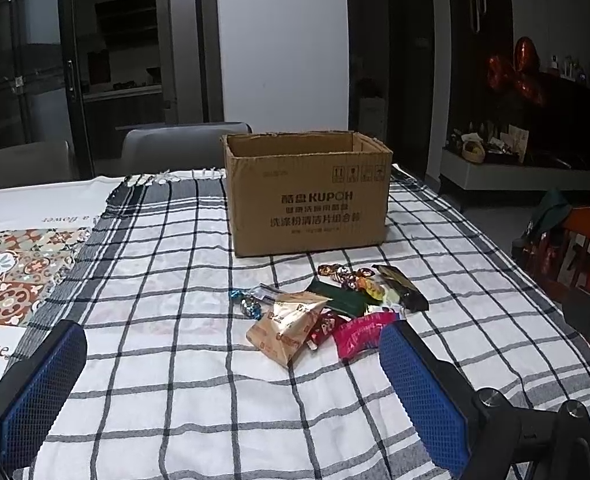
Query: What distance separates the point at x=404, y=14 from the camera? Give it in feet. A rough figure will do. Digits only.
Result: 9
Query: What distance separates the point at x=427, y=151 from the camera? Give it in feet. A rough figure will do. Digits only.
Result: 10
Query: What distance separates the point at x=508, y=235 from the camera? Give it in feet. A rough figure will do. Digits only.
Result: 7
